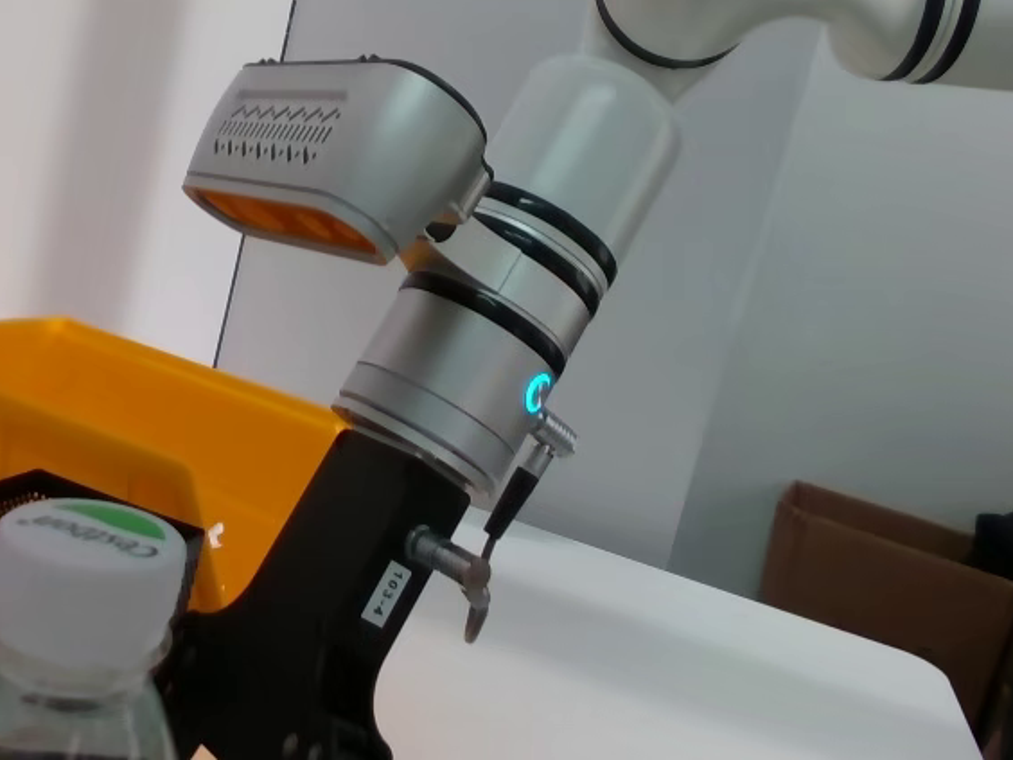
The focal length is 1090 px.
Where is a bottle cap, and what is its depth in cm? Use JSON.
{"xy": [83, 572], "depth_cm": 18.0}
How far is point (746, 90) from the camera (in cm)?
81.3
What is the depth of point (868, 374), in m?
2.668
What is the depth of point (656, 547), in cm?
87.3
